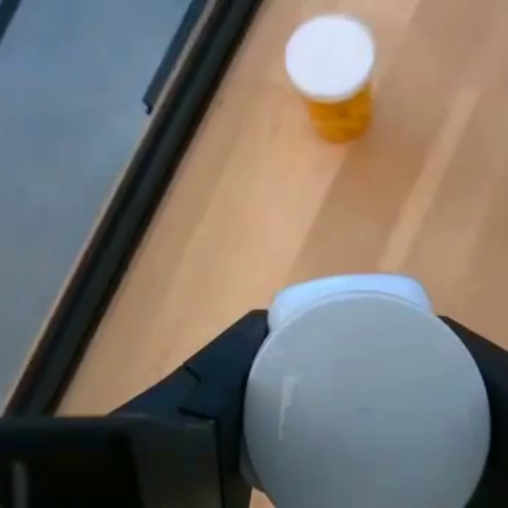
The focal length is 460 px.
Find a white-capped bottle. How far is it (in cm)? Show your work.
Position in the image: (366, 395)
Edges: (246, 390), (486, 390)
Size in the image = 486 - 246 = 240 px
True size ≈ 3.9 cm
Distance = focal length × true size / size in the image = 460 × 3.9 / 240 = 7.5 cm
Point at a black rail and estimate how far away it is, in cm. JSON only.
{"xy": [131, 212], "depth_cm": 29.3}
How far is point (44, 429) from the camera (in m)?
0.035
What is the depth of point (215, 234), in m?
0.295
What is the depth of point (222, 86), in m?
0.310
